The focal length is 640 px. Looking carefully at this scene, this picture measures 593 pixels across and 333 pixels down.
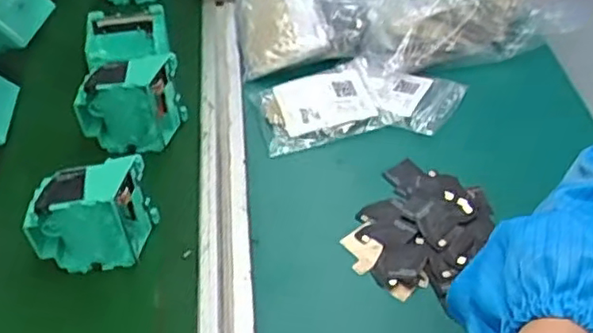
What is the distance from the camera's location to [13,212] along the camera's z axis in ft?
1.594

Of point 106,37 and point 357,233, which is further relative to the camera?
point 106,37

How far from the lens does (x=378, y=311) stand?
0.431m

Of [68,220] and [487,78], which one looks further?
[487,78]

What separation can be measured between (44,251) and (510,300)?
30.9cm

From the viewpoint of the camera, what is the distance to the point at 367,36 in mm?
593

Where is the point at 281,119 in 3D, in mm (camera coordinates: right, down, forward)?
(-13, -40, 543)

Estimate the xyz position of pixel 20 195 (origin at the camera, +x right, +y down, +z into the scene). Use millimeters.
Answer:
(-216, 23, 498)

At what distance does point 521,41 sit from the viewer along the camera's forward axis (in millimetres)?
603

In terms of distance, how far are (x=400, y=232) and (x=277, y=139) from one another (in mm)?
133

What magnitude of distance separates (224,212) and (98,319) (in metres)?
0.119

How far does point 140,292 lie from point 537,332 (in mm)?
283

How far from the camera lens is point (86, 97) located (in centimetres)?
50.2

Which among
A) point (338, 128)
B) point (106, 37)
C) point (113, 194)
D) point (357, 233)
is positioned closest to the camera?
point (113, 194)

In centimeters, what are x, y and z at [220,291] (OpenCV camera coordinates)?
(-5.3, 8.7, 44.3)

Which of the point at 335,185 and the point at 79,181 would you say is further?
the point at 335,185

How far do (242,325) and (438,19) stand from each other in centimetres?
34.2

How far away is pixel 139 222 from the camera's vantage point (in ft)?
1.530

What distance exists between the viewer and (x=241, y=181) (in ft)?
1.690

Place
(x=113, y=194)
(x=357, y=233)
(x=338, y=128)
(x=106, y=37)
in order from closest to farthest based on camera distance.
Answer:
(x=113, y=194)
(x=357, y=233)
(x=338, y=128)
(x=106, y=37)

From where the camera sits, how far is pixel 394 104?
560mm

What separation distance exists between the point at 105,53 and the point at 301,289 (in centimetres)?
30.7

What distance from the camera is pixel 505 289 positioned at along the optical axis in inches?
12.05
